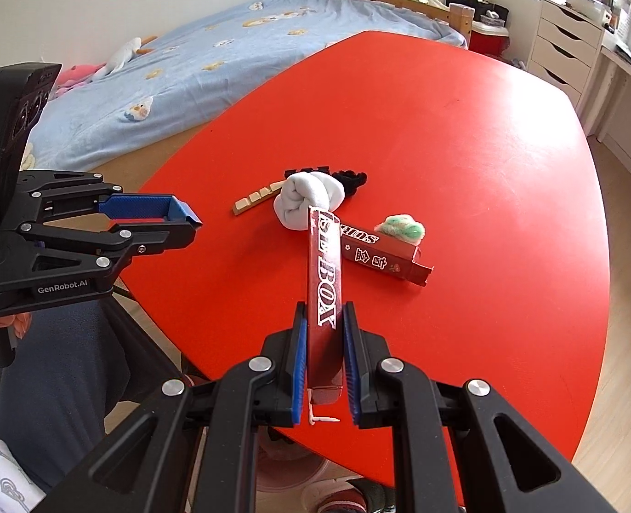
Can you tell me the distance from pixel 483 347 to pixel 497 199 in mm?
148

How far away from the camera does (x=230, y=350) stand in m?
0.190

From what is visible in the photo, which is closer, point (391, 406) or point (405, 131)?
point (391, 406)

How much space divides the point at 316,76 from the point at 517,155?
12.67 inches

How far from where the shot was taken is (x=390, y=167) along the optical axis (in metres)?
0.264

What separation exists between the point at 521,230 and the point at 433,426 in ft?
0.771

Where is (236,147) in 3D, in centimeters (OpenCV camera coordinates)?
(-9.4, -12.7, 30.8)

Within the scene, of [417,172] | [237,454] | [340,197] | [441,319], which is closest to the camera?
[237,454]

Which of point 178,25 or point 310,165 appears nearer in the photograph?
point 310,165

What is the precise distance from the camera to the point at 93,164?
1.730 ft

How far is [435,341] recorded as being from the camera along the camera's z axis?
0.177 m

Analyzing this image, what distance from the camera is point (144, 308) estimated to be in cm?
21.4

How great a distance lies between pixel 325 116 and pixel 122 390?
434 mm

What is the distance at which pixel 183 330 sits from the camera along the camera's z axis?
0.658ft

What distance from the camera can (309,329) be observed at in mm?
106

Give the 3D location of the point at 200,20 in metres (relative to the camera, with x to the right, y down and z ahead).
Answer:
(-0.645, -1.271, 1.041)

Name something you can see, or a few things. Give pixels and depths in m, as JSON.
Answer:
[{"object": "red desk", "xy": [483, 136], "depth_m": 0.279}]

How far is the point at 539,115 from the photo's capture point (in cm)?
30.2
